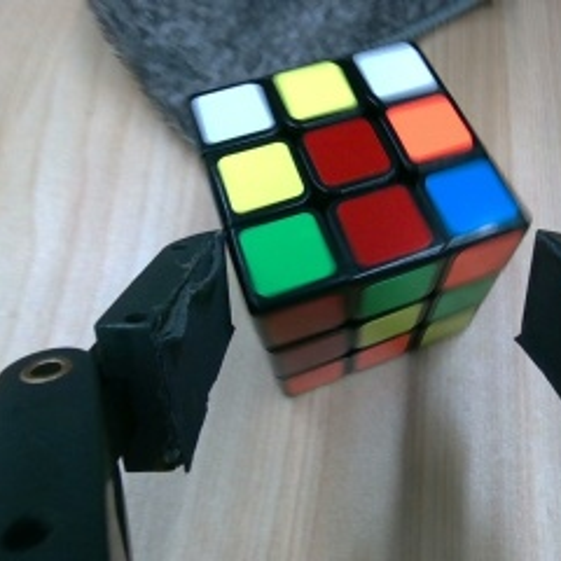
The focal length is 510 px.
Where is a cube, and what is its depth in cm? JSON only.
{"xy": [375, 218], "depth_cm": 8.7}
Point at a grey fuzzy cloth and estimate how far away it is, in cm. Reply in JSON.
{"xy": [192, 47], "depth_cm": 16.7}
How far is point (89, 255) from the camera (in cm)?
15.7
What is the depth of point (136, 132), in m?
0.180
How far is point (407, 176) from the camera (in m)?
0.093
